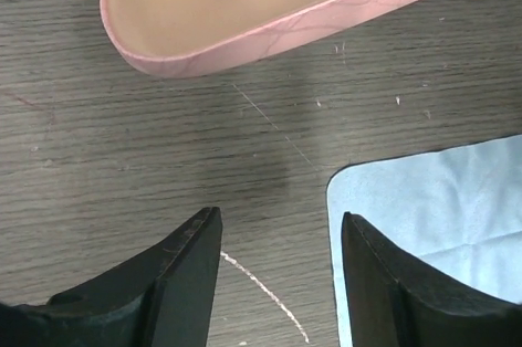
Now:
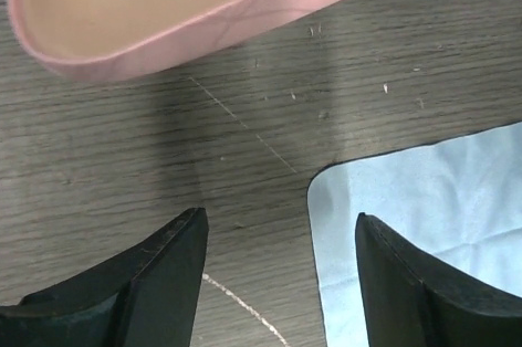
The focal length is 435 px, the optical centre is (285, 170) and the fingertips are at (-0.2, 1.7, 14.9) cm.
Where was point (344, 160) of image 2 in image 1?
[360, 162]
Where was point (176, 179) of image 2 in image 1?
[213, 171]
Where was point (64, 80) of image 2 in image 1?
[130, 80]
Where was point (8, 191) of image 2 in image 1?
[71, 175]
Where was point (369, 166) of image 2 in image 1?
[382, 168]
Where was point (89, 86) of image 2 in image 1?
[147, 87]
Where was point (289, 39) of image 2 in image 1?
[317, 54]
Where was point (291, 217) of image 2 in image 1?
[311, 210]
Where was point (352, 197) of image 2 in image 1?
[366, 196]
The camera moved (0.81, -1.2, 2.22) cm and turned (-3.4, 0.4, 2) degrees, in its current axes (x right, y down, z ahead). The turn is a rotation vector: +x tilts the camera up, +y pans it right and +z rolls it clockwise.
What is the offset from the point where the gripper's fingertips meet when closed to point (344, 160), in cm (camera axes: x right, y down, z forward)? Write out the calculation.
Match in image 1: (360, 162)
Lens distortion: small
Without the rotation = (360, 162) rotated by (3.4, -0.4, -2) degrees = (356, 134)
Shift in y = 134 - 160 = -26 px
Pixels from centre = 134 - 170 = -36 px
Depth = (focal length * move down - pixels from centre * move ahead) / shift = (435 * (-1.2) - (-36) * 2.22) / (-26) = (-522 - (-79.92)) / (-26) = -442.08 / (-26) = 17.0 cm
Right of the camera = (x - centre x) * depth / focal length = (344 - 285) * 17.0 / 435 = 2.3 cm
Down from the camera = (y - centre y) * depth / focal length = (160 - 170) * 17.0 / 435 = -0.4 cm
From the fingertips = (right, down, depth) - fingertips = (2.3, -0.4, 17.0) - (-0.2, 1.7, 14.9) = (2.5, -2.1, 2.1) cm
Between the fingers? no
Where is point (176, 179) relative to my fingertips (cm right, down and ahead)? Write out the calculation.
Match in image 1: (213, 171)
Lens distortion: small
Without the rotation = (213, 171) rotated by (3.4, -0.4, -2) degrees = (209, 148)
Shift in x = 209 - 176 = 33 px
Pixels from centre = 209 - 285 = -76 px
Depth = (focal length * move right - pixels from centre * move ahead) / shift = (435 * 0.81 - (-76) * 2.22) / 33 = (352.35 - (-168.72)) / 33 = 521.07 / 33 = 15.8 cm
Right of the camera = (x - centre x) * depth / focal length = (176 - 285) * 15.8 / 435 = -4.0 cm
Down from the camera = (y - centre y) * depth / focal length = (179 - 170) * 15.8 / 435 = 0.3 cm
From the fingertips = (right, down, depth) - fingertips = (-4.0, 0.3, 15.8) - (-0.2, 1.7, 14.9) = (-3.8, -1.4, 0.9) cm
Between the fingers? no
